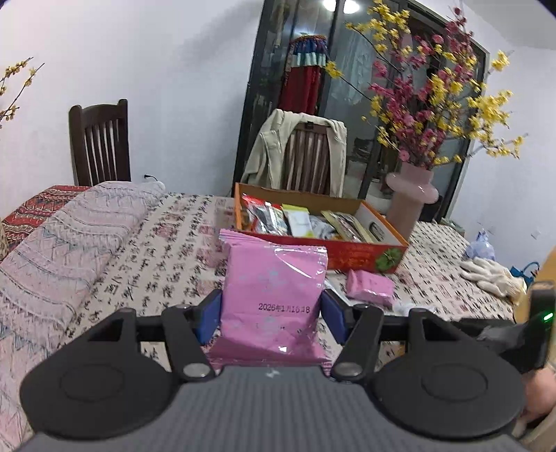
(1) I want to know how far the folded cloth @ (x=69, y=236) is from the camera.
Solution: about 37.7 centimeters
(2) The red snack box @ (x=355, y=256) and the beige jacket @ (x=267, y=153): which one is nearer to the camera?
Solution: the red snack box
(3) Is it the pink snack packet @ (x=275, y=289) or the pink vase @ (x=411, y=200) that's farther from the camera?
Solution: the pink vase
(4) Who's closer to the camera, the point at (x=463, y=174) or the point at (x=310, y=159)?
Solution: the point at (x=310, y=159)
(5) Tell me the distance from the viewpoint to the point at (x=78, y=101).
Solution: about 60.3 centimeters
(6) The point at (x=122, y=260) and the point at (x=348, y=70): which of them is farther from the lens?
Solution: the point at (x=348, y=70)
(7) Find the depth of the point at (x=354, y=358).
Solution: about 6.4 centimeters
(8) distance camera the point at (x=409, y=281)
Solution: about 47.1 centimeters
